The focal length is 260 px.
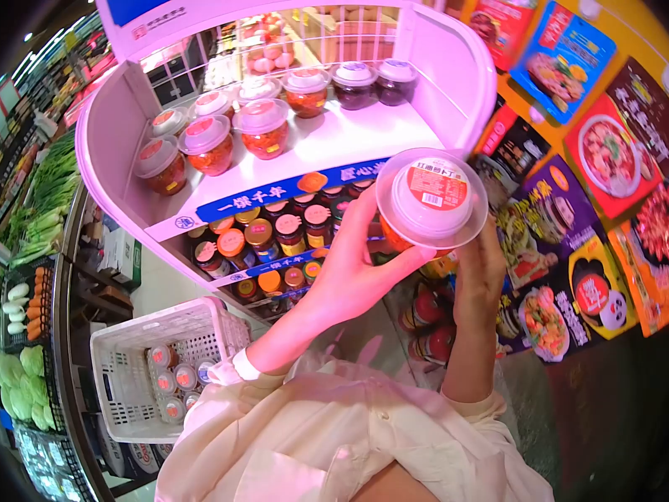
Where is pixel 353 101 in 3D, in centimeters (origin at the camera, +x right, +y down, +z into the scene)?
(3.8, -32.6, 49.0)

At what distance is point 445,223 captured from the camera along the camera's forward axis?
20.1cm

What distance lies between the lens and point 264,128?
0.384 meters

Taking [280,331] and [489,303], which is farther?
[280,331]

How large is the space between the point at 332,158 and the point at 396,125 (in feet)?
0.575

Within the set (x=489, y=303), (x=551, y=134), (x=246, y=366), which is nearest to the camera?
(x=489, y=303)

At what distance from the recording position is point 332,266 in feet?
0.713

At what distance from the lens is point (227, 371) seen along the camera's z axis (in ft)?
0.858

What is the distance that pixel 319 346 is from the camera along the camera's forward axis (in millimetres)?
1263

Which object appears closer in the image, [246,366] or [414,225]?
[414,225]

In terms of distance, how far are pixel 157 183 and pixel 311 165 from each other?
29.1 cm

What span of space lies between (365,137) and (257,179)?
22.8 centimetres

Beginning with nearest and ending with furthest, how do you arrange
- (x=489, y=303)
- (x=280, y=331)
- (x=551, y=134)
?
(x=489, y=303) < (x=280, y=331) < (x=551, y=134)

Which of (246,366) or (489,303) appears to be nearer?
(489,303)

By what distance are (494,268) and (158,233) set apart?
0.476m

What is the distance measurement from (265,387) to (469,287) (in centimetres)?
25.1

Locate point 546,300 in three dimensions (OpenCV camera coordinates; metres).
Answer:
(0.438, 0.097, 0.390)

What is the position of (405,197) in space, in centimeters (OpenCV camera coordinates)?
(5.8, -4.5, 20.5)

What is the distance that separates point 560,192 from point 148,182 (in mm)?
778

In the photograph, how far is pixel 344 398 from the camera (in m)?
0.262

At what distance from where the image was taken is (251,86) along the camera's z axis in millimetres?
601

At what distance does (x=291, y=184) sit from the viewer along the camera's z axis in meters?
0.396

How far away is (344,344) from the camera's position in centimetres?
128.4
